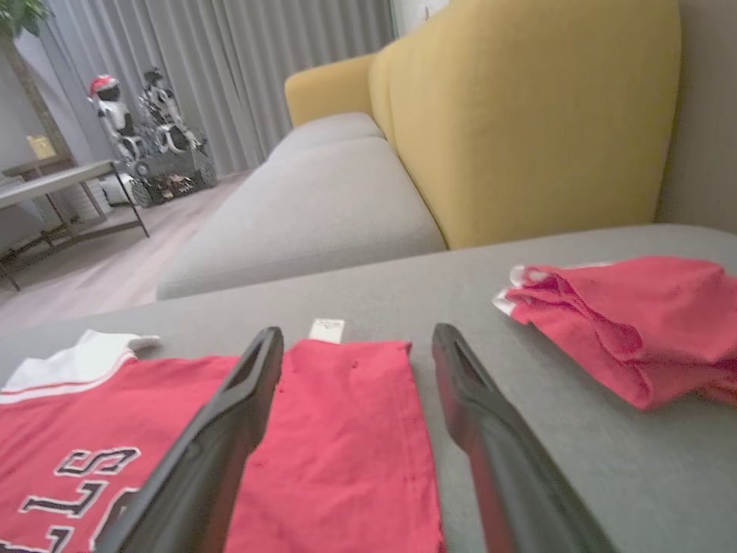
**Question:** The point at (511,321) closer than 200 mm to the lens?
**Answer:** No.

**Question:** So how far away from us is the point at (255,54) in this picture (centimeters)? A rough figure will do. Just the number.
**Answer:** 333

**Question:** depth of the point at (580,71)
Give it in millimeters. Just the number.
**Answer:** 505

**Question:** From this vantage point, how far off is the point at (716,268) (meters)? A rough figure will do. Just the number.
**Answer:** 0.27

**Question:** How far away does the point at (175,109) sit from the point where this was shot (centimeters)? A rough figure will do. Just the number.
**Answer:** 313

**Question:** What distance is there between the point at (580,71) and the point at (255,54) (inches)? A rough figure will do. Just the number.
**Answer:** 138

